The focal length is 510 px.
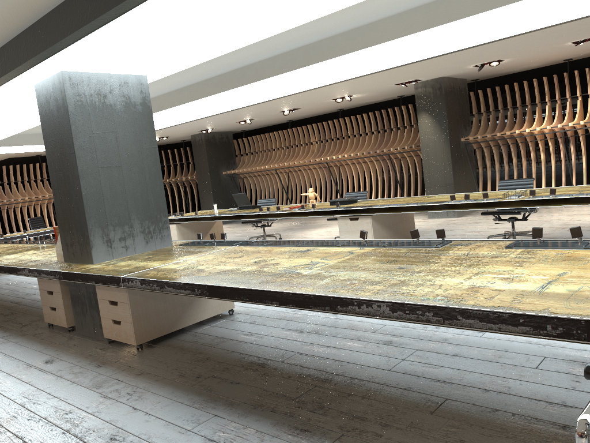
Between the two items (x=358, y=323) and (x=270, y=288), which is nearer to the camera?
(x=270, y=288)

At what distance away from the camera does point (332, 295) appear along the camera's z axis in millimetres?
2488

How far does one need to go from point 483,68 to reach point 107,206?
297 inches

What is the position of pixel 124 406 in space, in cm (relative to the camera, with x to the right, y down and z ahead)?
(-111, 126, 333)

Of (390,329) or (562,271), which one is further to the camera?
(390,329)

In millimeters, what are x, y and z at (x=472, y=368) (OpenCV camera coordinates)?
(1114, 980, 3211)

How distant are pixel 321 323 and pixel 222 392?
55.0 inches

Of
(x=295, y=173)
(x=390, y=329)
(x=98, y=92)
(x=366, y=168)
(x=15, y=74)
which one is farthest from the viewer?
(x=295, y=173)

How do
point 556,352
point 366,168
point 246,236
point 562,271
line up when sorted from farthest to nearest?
point 366,168
point 246,236
point 556,352
point 562,271

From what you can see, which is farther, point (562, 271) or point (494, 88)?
point (494, 88)

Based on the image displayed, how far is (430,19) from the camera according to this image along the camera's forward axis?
15.9ft

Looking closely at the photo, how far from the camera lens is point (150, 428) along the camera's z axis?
297 cm

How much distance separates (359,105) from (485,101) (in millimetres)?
6188

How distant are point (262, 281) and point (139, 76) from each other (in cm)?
314

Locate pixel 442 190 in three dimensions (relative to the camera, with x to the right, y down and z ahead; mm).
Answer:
(2963, -444, 10283)

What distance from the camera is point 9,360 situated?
15.2ft

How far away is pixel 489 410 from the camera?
2.69 m

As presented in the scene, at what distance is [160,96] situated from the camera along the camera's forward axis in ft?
25.9

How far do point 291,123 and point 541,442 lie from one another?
15641 millimetres

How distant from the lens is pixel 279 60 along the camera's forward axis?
617 cm

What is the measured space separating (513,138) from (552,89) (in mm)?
7283

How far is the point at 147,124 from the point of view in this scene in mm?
5260

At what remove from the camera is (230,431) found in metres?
2.82
